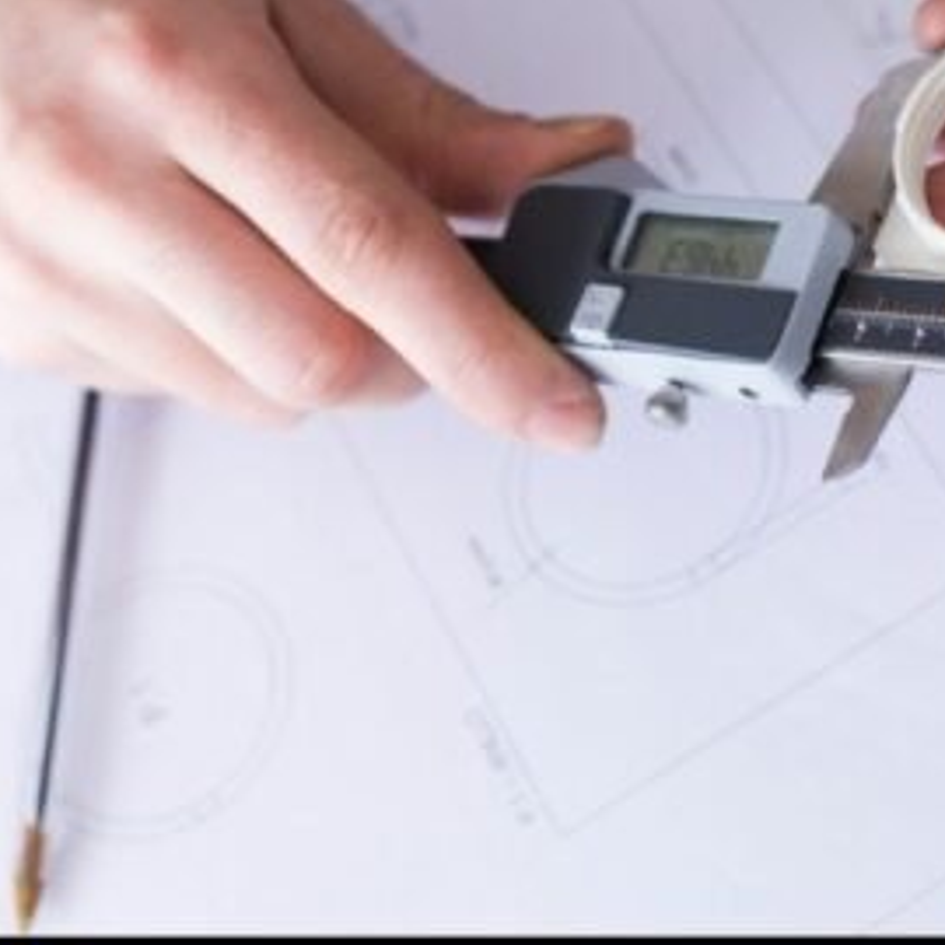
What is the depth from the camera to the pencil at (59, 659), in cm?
80.7
